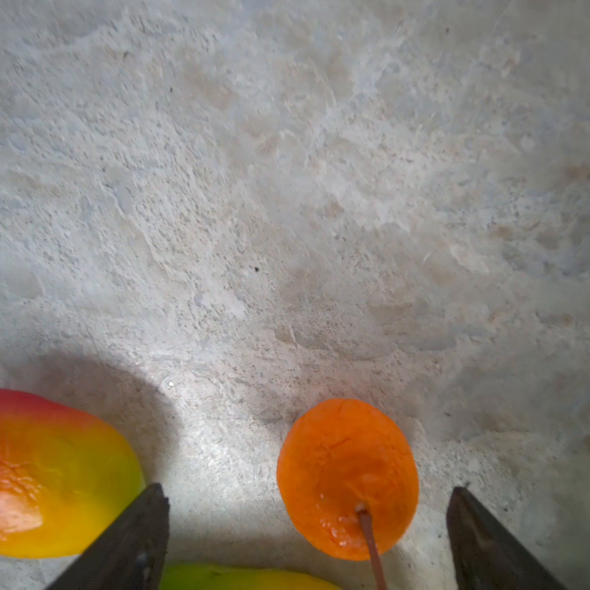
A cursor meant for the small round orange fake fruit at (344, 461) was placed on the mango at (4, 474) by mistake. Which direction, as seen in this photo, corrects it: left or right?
right

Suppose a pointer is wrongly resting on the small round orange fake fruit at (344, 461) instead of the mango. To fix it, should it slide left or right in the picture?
left

